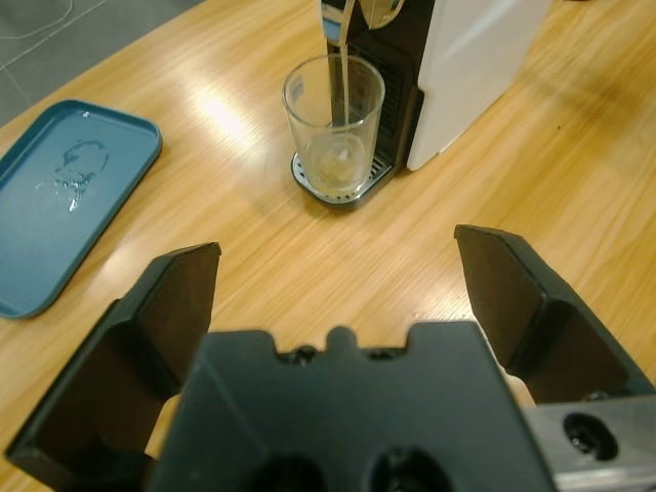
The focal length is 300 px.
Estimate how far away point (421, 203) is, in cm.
30.7
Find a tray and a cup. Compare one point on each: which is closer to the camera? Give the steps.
Tray: at (69, 173), depth ≈ 32.9 cm
Cup: at (333, 94), depth ≈ 25.6 cm
Comparison: 25.6 < 32.9
Closer: cup
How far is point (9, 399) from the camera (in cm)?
24.9
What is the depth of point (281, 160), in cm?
33.2
